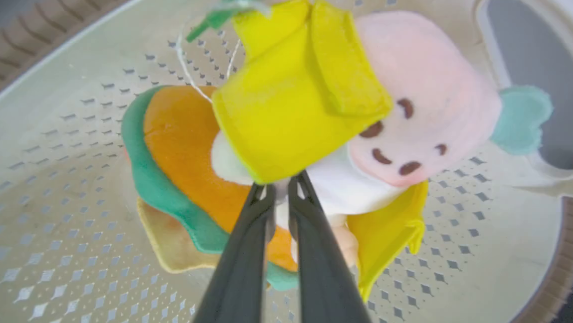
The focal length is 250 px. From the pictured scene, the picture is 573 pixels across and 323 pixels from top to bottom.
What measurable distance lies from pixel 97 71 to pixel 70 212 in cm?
12.0

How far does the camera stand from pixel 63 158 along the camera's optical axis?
14.7 centimetres

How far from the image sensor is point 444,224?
0.602 ft

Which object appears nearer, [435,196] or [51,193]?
[51,193]

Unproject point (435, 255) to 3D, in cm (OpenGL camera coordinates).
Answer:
(11.1, -7.0, -18.0)

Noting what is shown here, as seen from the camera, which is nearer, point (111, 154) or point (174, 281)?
point (111, 154)

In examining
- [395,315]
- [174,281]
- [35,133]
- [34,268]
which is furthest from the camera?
[174,281]

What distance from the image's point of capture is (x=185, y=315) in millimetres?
232

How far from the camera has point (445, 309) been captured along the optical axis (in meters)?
0.16

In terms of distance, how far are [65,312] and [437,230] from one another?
26.1cm

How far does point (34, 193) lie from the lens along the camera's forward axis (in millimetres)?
139

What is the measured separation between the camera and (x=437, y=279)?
0.17 m

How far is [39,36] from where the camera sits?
2.97 inches

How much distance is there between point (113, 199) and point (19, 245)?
7.5 centimetres

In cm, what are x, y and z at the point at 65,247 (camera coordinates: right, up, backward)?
(-14.9, -5.8, -16.1)

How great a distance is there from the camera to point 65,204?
16.4 centimetres

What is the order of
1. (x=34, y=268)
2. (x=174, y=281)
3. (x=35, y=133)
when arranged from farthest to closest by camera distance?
(x=174, y=281) → (x=34, y=268) → (x=35, y=133)

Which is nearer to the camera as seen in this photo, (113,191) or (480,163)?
(480,163)

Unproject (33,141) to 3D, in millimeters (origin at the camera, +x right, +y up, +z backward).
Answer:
(-126, 10, -116)

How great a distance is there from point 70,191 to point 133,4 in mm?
148

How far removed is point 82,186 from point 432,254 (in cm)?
26.4

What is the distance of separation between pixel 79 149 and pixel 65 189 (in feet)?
0.11

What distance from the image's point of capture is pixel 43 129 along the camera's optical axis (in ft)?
0.38
